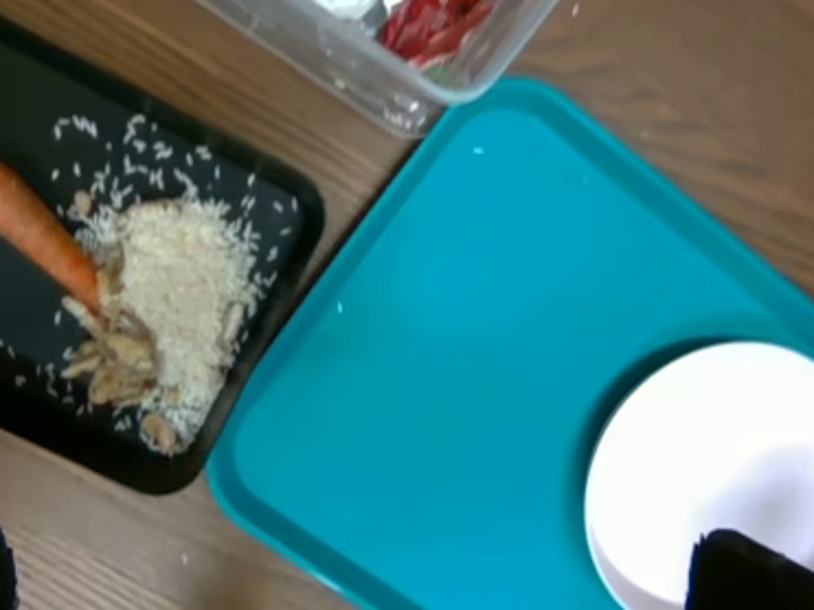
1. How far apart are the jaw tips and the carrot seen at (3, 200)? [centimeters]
32.7 centimeters
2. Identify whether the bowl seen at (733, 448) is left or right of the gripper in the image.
right
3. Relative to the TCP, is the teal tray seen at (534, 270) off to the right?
yep
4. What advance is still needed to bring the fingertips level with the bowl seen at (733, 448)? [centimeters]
28.2 centimeters
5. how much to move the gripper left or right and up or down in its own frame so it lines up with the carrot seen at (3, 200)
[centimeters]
17.6 centimeters to the left, 3.8 centimeters down
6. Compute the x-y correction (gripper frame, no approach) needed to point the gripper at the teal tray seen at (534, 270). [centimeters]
10.5 centimeters to the right, 9.3 centimeters down
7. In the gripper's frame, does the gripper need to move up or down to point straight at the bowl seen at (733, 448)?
down
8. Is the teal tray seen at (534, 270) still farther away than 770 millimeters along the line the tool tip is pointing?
nope
